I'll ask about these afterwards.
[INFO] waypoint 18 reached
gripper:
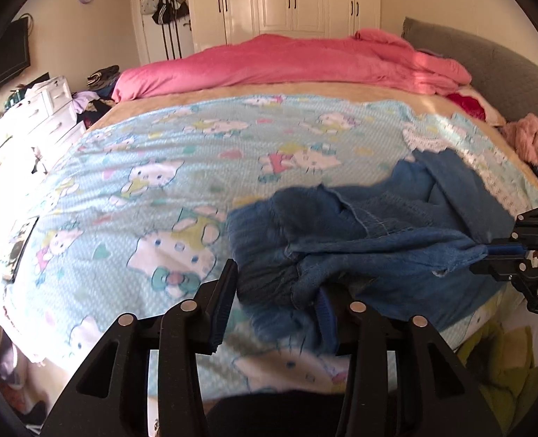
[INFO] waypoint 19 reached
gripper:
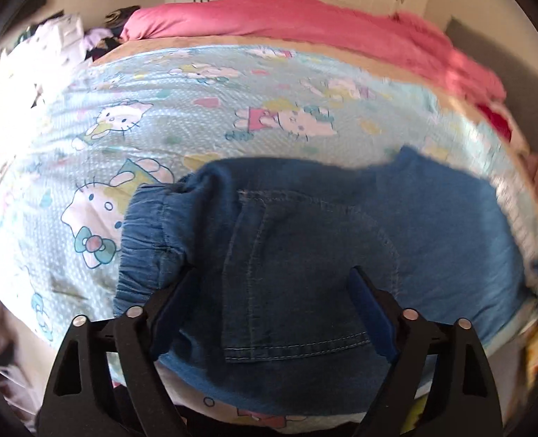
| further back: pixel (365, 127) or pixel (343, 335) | pixel (365, 127) |
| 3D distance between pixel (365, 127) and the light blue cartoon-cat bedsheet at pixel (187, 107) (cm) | 23.2 |
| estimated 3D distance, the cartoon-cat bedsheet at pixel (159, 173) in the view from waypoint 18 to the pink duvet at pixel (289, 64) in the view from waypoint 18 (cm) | 60.8 |
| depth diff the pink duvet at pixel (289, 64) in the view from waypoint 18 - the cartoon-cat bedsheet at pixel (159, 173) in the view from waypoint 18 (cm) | 31.3 |
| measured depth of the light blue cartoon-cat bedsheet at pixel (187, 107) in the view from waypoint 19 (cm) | 23.2 |
